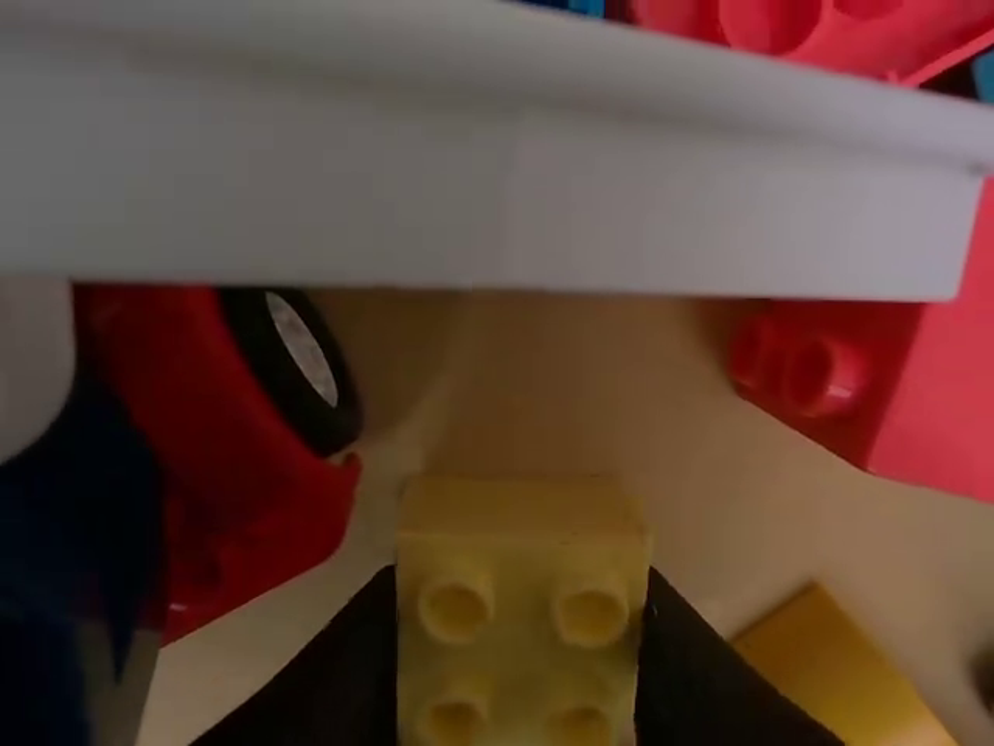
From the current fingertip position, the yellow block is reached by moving 0.1 cm right, 1.2 cm up and 1.2 cm back.
